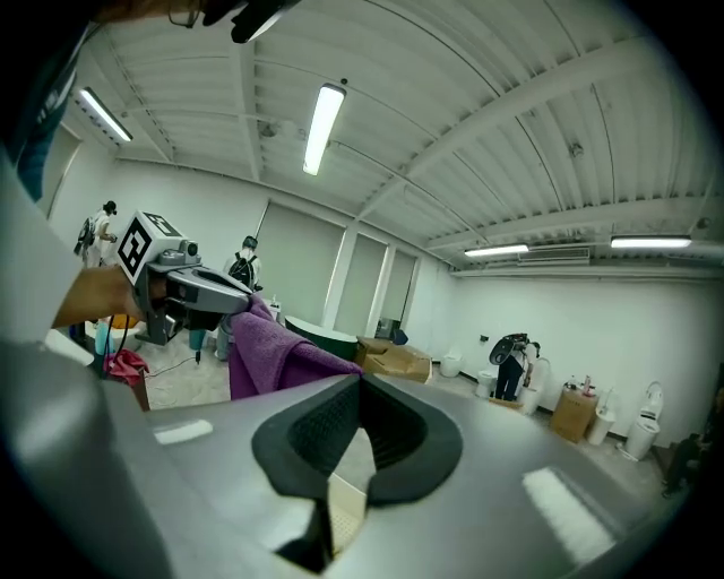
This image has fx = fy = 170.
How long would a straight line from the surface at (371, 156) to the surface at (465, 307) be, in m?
4.194 meters

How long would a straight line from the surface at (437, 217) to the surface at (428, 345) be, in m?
3.195 meters

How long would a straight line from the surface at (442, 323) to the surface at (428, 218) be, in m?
2.946 meters

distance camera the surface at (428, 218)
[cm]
293.8 centimeters

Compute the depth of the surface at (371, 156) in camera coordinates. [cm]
181.5 centimeters

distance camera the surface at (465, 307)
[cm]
419.8 centimeters

